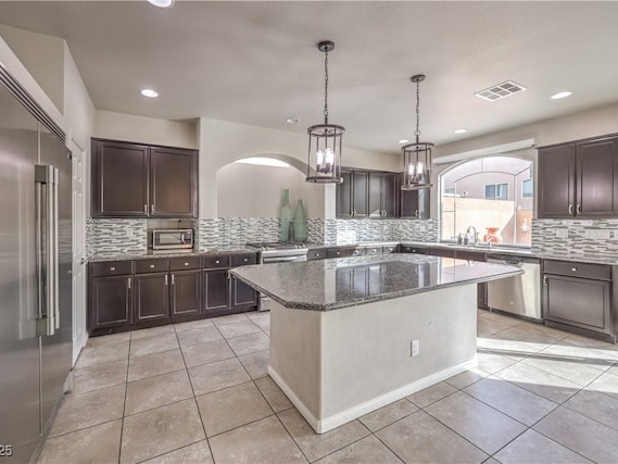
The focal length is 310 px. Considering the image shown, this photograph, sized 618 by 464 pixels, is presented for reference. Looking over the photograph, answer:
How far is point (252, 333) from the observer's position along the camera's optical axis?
143 inches

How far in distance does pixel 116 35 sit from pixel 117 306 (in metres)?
2.76

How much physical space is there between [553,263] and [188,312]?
4554mm

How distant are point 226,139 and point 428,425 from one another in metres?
3.94

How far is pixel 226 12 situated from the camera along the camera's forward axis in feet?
6.76

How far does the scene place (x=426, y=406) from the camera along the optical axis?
2244 millimetres

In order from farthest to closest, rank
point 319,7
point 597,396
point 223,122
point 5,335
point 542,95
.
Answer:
point 223,122 > point 542,95 > point 597,396 > point 319,7 > point 5,335

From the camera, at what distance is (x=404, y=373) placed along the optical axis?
238 centimetres

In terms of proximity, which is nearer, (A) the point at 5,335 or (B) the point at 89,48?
(A) the point at 5,335

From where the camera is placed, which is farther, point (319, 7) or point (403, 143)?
point (403, 143)

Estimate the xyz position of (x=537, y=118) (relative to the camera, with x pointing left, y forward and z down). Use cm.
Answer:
(-303, 425, -150)

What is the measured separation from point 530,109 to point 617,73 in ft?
2.99

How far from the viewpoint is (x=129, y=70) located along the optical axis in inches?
111

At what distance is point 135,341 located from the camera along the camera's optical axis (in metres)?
3.35

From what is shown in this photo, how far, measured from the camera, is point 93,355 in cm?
298

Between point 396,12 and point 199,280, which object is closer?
point 396,12

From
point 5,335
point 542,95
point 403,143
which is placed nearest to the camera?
point 5,335

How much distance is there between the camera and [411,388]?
2.40 meters

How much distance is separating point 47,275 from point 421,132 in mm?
4808

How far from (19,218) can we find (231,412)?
1.71m

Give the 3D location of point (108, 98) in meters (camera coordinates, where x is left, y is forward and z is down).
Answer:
(2.28, 3.44, -1.51)

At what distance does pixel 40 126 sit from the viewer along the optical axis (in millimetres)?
1654

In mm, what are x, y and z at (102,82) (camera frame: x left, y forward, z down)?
(2066, 3041, -1498)
